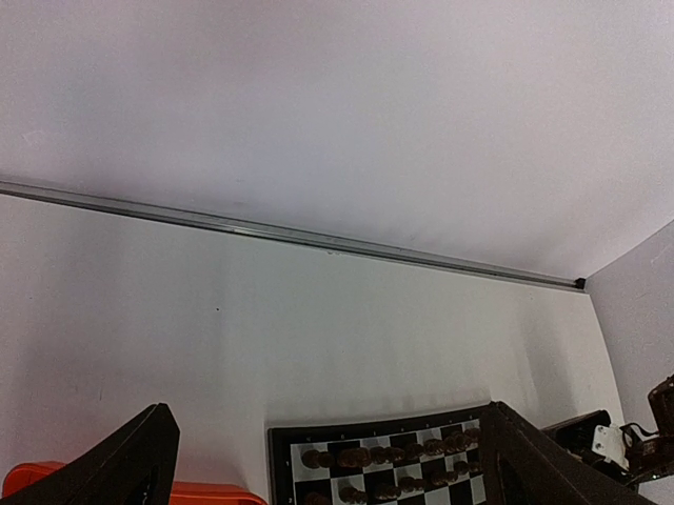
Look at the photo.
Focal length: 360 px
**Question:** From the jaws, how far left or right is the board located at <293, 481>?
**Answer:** Seen from the wrist camera, the board located at <293, 481> is offset from the fingertips by 27 millimetres left.

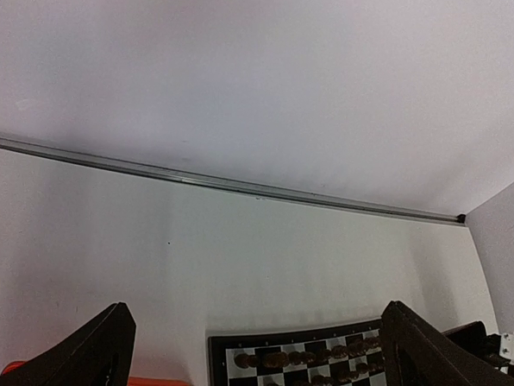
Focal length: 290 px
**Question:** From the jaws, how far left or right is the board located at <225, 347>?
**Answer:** Seen from the wrist camera, the board located at <225, 347> is offset from the fingertips by 32 millimetres left.

